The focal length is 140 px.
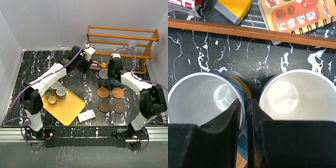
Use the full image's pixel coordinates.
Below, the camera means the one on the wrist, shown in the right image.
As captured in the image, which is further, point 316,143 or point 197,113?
point 197,113

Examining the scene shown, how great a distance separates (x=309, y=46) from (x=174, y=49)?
9.26 inches

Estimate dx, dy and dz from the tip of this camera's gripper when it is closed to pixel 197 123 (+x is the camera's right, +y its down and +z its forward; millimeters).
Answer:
(-59, 30, 21)

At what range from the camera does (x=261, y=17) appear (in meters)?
0.232

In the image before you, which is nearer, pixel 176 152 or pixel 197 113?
pixel 176 152

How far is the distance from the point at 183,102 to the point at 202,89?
0.028m

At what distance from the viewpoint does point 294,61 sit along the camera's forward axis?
23.5 centimetres

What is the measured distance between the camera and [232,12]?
211 mm

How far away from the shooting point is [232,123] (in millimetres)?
81

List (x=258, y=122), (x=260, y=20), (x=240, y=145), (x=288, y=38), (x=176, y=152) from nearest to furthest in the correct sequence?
(x=176, y=152) → (x=258, y=122) → (x=240, y=145) → (x=288, y=38) → (x=260, y=20)

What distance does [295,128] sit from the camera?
0.033 m

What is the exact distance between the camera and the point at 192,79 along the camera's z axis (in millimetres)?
139

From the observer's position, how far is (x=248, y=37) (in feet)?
0.777

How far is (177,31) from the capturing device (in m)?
0.243

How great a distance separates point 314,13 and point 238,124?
0.677 feet

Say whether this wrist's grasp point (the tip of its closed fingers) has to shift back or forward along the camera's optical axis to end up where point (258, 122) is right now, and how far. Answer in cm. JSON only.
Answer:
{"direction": "back", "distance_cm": 6.9}

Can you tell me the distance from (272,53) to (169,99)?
169 millimetres

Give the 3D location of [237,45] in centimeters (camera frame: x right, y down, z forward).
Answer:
(-2.6, -6.7, 23.9)

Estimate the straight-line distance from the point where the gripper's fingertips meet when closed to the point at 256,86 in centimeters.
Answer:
9.4

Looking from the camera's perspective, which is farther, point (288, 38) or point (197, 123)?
point (288, 38)

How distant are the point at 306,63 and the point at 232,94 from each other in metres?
0.136

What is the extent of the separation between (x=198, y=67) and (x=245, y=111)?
15.3 cm

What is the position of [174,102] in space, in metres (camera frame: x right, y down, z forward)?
(-0.080, 0.018, 0.140)

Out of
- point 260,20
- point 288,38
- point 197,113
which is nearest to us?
point 197,113

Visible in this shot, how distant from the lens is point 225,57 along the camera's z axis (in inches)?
9.48

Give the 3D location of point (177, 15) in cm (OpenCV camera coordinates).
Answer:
(-13.1, -12.0, 24.0)

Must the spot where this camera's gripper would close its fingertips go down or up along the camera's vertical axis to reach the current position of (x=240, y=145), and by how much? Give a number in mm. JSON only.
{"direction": "down", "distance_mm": 50}
